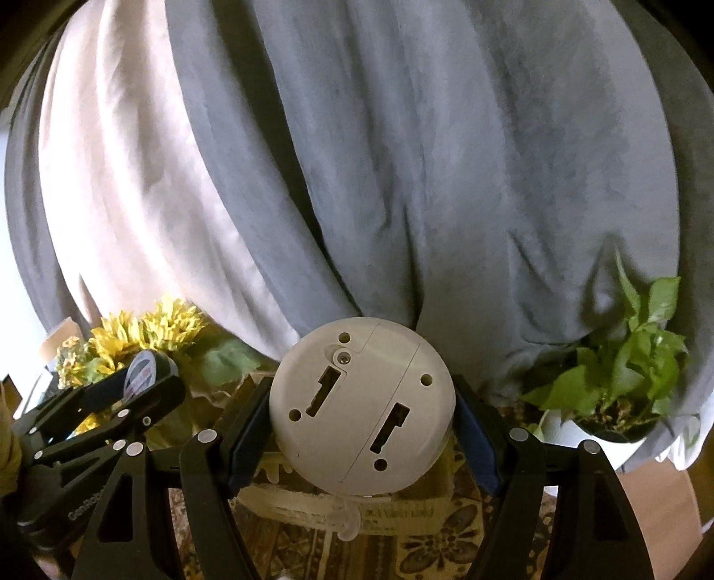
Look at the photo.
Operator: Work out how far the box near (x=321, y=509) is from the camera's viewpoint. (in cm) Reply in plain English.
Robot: Estimated at 19.0 cm.
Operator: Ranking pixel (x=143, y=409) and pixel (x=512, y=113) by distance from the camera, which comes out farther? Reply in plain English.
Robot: Pixel (x=512, y=113) is farther.
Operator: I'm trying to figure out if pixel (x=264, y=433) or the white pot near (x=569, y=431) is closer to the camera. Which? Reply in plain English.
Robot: The closer one is pixel (x=264, y=433).
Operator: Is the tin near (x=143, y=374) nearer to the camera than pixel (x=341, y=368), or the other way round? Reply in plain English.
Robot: Pixel (x=341, y=368) sits closer.
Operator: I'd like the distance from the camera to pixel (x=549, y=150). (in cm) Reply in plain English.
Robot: Looks like 18.5 cm.
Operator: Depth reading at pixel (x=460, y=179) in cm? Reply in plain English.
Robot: Its depth is about 18.1 cm.
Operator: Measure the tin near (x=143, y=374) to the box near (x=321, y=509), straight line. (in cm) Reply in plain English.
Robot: The distance is about 18.2 cm.
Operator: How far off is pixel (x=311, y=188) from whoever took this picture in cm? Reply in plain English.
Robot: That's 24.2 cm.
